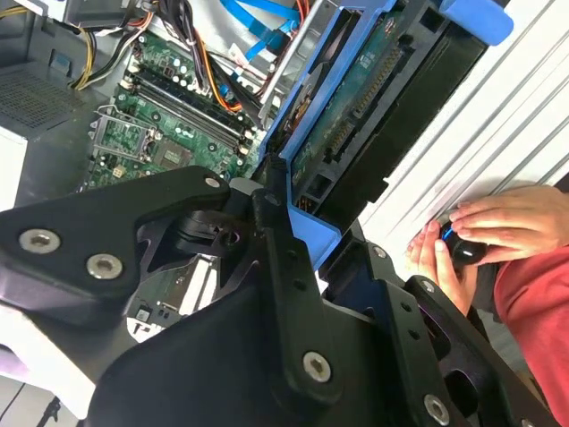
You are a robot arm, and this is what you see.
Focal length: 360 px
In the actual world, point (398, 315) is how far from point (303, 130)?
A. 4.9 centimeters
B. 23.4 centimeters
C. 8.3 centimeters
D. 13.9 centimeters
C.
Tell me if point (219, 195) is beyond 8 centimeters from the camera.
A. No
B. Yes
B.
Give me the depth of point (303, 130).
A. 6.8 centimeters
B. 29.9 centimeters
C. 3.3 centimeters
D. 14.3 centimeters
D.
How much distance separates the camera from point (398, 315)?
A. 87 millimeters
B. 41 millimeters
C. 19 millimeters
A.
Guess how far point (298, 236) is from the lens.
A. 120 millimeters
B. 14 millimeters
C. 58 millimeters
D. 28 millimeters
A.
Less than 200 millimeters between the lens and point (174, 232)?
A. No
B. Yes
B.
